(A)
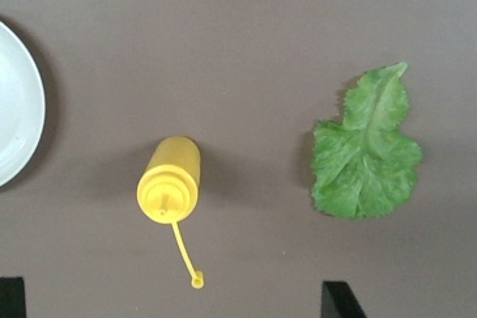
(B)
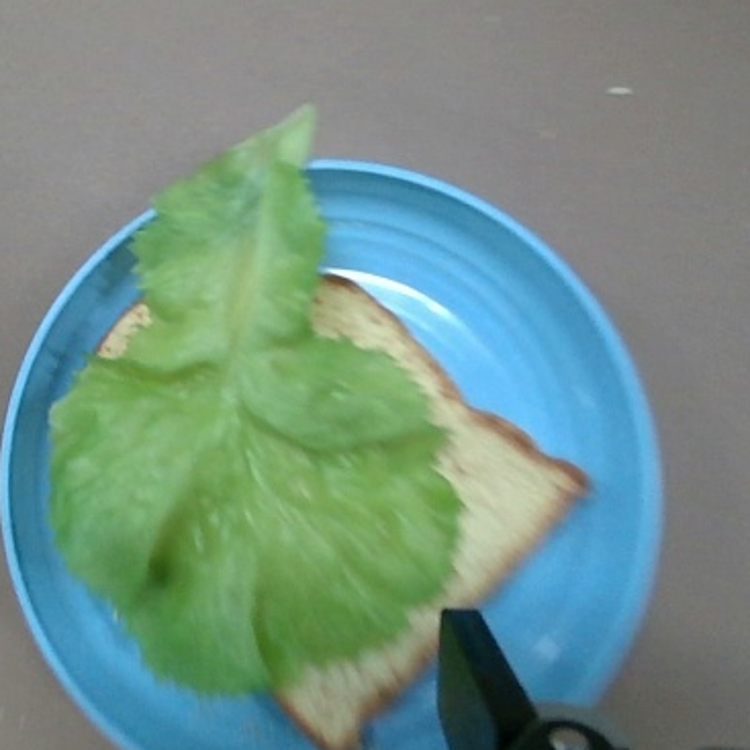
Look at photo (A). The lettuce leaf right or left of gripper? right
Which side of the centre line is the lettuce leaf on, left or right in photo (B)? left
